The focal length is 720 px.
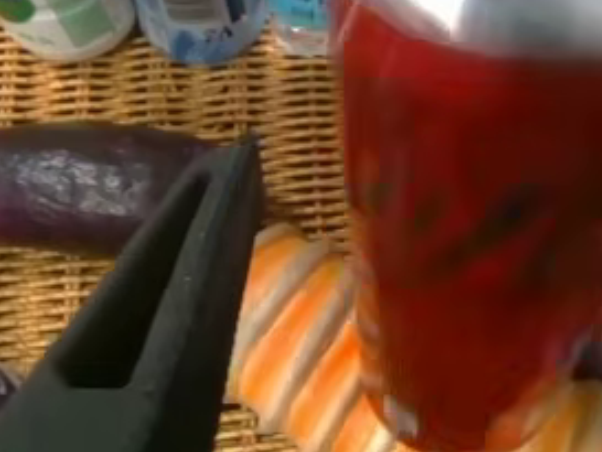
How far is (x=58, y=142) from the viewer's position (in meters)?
0.242

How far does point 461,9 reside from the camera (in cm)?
8.2

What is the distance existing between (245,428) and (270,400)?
0.121 feet

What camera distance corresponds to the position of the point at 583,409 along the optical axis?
7.99 inches

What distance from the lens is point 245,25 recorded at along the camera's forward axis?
0.277 meters

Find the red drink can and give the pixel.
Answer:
[514,157]

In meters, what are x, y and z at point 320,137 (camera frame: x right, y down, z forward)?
(0.009, -0.035, 0.283)

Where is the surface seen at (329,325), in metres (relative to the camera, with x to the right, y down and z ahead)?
(0.009, 0.029, 0.215)

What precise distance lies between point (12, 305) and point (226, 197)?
0.183 m

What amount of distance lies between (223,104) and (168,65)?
0.028 m

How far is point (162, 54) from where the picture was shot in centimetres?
29.5

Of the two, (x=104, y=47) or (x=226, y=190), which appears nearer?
(x=226, y=190)

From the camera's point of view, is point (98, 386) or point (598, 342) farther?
point (598, 342)

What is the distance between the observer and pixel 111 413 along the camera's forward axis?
0.254 ft

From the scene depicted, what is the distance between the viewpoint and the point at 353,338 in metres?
0.215

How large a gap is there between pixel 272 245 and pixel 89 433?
0.155 metres

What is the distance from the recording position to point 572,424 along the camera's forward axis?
20.0cm

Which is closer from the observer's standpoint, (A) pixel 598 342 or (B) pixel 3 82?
(A) pixel 598 342
